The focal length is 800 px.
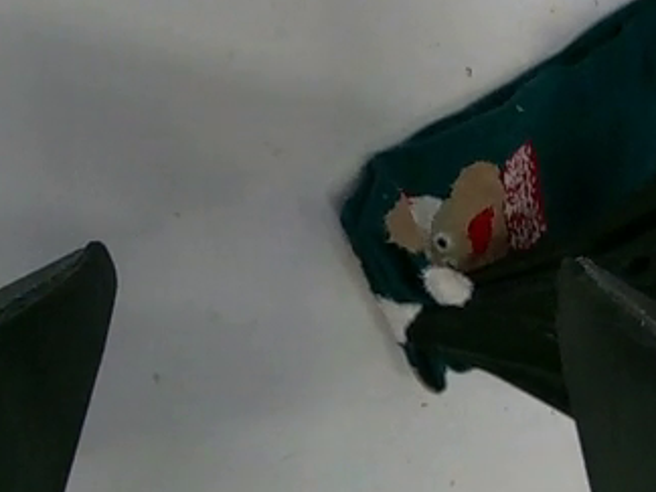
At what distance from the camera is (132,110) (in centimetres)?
21.7

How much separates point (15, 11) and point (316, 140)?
0.10 meters

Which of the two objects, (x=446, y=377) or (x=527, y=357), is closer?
(x=527, y=357)

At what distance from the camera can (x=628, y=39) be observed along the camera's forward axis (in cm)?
29.6

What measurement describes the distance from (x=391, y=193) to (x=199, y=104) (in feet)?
0.21

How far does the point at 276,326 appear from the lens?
0.26 metres

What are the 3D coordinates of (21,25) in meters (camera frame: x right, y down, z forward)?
(-0.077, -0.055, 0.197)

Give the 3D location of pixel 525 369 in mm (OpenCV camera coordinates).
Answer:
(63, 39, 254)

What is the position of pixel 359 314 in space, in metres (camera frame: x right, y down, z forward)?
(0.011, 0.023, 0.278)

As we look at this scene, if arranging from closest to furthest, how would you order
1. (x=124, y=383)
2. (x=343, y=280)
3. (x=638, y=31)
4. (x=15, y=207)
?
1. (x=15, y=207)
2. (x=124, y=383)
3. (x=343, y=280)
4. (x=638, y=31)

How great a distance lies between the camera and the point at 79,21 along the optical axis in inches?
7.99

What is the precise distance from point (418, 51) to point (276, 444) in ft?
0.46

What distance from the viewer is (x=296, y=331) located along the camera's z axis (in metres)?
0.27

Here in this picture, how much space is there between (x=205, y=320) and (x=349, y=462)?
8.6cm

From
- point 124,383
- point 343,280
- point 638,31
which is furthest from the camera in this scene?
point 638,31

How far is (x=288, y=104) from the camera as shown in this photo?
240 millimetres

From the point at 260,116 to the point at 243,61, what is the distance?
0.057 ft

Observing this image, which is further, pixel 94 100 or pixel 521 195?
pixel 521 195

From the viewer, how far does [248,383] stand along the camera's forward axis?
0.26 m

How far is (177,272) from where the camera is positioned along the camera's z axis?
9.40 inches

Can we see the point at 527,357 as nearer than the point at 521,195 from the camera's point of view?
Yes

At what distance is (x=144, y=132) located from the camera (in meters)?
0.22

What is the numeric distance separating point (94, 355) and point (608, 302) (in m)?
0.09
